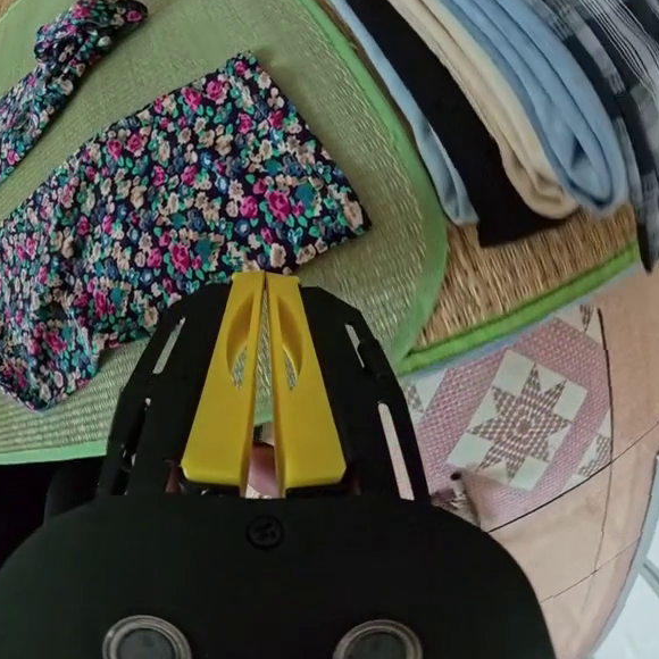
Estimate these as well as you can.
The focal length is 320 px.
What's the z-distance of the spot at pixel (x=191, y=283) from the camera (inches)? 7.1 in.
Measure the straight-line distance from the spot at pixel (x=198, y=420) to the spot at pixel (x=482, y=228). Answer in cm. 16.6 cm.
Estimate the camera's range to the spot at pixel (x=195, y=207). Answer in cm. 17.0 cm.
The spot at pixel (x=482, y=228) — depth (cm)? 16.2 cm.
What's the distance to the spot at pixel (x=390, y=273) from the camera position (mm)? 176 mm.
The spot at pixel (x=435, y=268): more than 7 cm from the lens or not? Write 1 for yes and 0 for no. 1
